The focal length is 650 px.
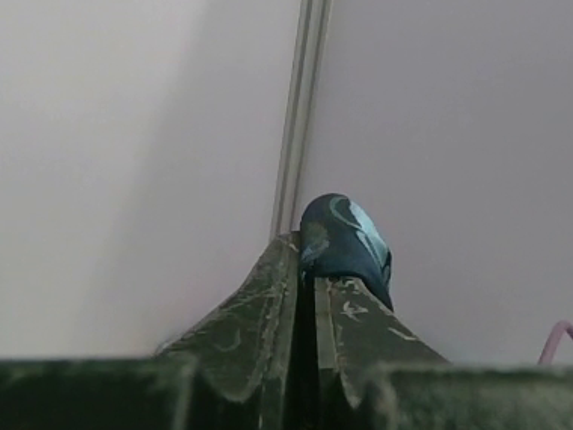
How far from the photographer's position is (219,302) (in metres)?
1.065

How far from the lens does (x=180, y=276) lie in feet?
3.144

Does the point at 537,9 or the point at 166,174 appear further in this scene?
the point at 166,174

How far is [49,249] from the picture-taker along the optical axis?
0.746 m

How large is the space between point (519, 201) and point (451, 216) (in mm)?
101

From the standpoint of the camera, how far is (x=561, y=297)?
815 mm

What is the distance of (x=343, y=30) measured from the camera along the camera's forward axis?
2.939 feet

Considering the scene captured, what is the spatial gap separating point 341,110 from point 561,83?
12.62 inches

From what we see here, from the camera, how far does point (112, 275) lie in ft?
2.767

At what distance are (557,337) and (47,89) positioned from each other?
0.679 meters

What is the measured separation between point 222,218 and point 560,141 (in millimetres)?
483

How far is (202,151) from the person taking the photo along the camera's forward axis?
0.870 m

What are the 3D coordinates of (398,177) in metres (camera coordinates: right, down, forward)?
(0.160, -0.055, 0.916)

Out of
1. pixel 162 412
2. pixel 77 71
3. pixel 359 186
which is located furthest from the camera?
pixel 359 186

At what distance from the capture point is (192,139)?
84.6 centimetres

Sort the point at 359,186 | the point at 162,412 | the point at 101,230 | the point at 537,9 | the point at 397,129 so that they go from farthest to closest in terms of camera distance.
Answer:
the point at 359,186
the point at 397,129
the point at 101,230
the point at 537,9
the point at 162,412

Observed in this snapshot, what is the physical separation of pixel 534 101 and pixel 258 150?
1.311 feet

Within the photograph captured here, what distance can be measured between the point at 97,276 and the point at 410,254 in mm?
434

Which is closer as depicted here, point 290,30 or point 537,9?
point 537,9

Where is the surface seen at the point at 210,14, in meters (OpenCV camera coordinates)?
(-0.092, -0.243, 0.773)

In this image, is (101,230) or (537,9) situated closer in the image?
(537,9)

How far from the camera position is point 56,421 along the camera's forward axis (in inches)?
1.32

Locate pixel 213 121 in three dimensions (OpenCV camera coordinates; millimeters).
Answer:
(-96, -125, 861)
